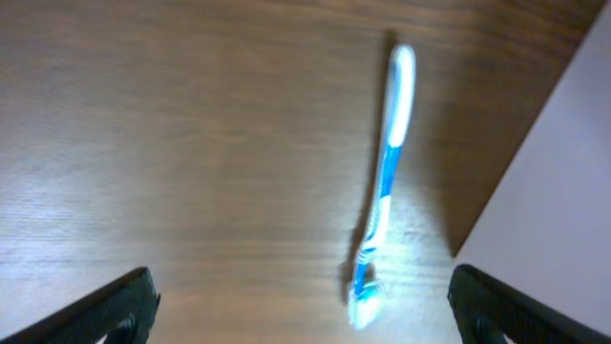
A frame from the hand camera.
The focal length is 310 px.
Question: Depth to pixel (129,94), please.
1: 4 cm 2: 2 cm 3: 8 cm 4: 15 cm
Answer: 4

Question: Pixel (140,91) or pixel (152,214), farther from camera?
1: pixel (152,214) 2: pixel (140,91)
Answer: 1

Question: Who's closer to the camera, pixel (396,108) or pixel (122,295)?
1: pixel (396,108) 2: pixel (122,295)
Answer: 2

Question: What's the length of the vector from pixel (140,91) to pixel (295,185)?
1: 15 cm 2: 23 cm 3: 9 cm 4: 6 cm
Answer: 3

Question: camera to pixel (385,135) distance pls
1: 17 cm 2: 32 cm 3: 60 cm
Answer: 1

Question: What distance is there between pixel (152,214) and pixel (396,108)?
1: 60 cm 2: 38 cm 3: 24 cm 4: 15 cm
Answer: 4

